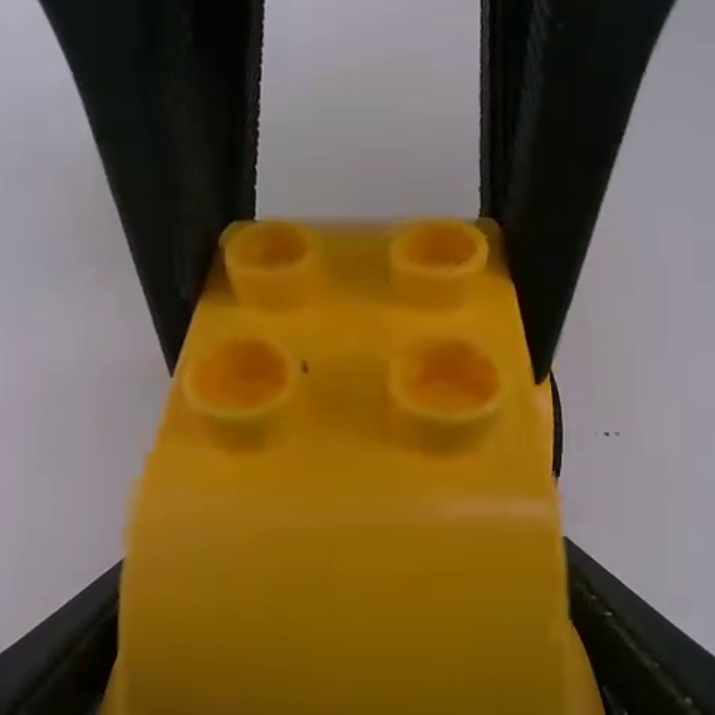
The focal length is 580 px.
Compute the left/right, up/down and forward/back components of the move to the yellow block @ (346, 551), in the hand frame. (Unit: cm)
Move the gripper 0.1 centimetres to the left, 3.6 centimetres up and 3.3 centimetres back.
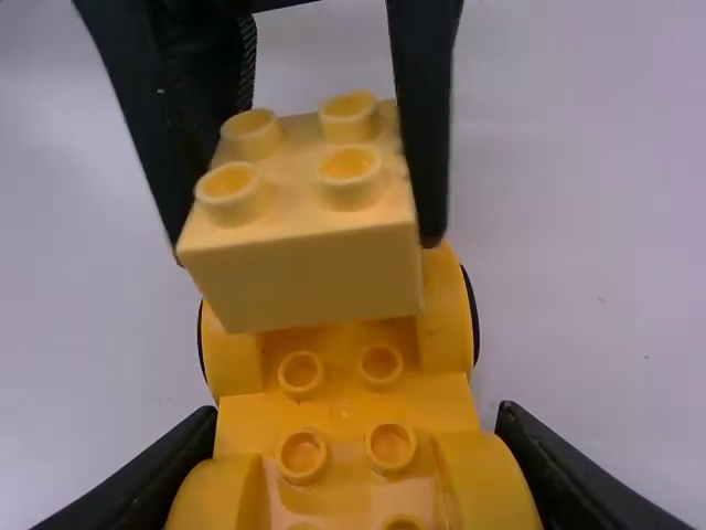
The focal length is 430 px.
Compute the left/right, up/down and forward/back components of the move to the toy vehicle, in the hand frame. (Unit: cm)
Move the gripper 0.4 centimetres to the left, 2.0 centimetres up and 0.5 centimetres forward.
